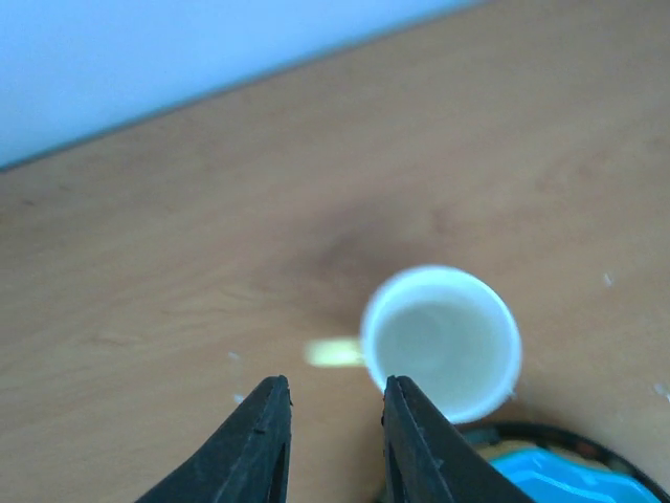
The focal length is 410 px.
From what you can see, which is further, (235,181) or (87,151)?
(87,151)

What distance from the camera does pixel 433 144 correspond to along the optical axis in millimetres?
366

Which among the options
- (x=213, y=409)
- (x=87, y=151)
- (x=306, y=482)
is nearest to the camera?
(x=306, y=482)

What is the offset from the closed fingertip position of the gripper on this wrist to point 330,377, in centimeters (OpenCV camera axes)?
(-0.2, 6.3, 22.7)

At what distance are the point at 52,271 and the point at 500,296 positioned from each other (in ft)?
1.31

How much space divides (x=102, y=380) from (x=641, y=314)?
0.43 meters

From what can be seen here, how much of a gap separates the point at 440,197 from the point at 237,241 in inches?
7.14

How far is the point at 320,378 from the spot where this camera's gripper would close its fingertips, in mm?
237

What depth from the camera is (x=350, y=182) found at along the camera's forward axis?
366 mm

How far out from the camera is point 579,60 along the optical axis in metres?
0.37

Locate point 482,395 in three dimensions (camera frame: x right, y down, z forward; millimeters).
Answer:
(81, 77, 220)

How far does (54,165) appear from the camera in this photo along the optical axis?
414 mm

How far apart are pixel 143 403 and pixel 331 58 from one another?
0.36 meters

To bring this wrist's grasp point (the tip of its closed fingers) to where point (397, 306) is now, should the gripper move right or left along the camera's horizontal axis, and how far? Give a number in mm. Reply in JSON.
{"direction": "right", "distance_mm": 37}

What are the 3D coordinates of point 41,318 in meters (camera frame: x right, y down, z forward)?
(-0.265, 0.059, 0.369)

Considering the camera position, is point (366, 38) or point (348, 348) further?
point (366, 38)

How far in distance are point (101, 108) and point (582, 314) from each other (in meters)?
0.46

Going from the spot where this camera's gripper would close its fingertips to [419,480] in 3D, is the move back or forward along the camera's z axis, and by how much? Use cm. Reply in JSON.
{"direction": "back", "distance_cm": 3.4}

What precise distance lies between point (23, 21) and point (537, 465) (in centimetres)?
46.0

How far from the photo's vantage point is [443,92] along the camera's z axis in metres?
0.38

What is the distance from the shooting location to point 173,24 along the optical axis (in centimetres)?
33.3

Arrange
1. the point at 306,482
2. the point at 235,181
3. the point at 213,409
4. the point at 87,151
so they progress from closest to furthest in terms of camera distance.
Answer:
the point at 306,482 < the point at 213,409 < the point at 235,181 < the point at 87,151

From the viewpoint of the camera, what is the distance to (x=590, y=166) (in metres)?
0.34

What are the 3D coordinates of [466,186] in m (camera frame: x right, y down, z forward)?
(0.116, -0.057, 0.351)

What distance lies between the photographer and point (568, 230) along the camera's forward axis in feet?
1.08

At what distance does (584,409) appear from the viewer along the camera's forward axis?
293 millimetres

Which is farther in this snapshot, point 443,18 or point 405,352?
point 443,18
